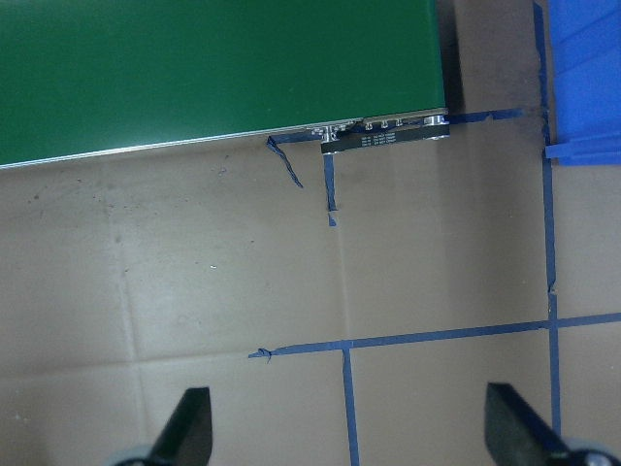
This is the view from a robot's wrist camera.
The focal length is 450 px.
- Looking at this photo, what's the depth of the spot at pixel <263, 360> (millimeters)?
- 527 mm
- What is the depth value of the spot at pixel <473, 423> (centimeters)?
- 53.2 cm
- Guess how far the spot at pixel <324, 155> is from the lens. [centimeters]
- 49.9 cm
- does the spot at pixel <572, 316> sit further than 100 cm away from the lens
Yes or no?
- No
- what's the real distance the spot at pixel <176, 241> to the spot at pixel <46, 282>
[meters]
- 0.160 m
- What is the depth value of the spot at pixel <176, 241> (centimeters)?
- 51.2 cm
